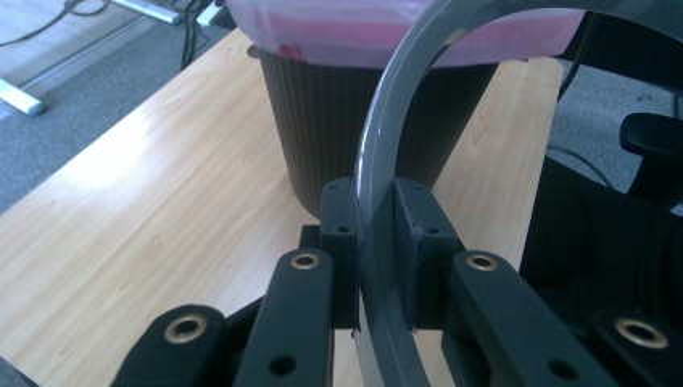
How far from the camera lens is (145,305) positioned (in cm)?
38.1

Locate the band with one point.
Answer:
(377, 266)

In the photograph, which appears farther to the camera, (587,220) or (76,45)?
(76,45)

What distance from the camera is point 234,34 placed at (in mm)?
668

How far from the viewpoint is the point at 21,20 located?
1.703 metres

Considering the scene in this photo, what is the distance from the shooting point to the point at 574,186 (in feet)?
1.846

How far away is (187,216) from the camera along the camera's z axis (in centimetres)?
44.3

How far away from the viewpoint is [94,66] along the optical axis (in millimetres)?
1531

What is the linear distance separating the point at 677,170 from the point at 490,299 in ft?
2.237

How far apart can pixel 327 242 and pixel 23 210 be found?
540 mm

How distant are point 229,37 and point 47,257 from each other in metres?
0.468

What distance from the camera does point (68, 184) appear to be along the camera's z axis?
0.464 metres

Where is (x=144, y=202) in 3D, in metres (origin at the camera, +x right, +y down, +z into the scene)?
(-0.257, 0.011, 0.453)

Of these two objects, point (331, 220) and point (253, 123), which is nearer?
point (331, 220)

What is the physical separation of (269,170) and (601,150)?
4.609 feet

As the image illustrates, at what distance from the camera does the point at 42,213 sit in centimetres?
43.9

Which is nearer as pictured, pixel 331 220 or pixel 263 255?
pixel 331 220

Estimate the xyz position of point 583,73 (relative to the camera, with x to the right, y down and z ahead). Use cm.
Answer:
(111.9, -55.4, 159.8)
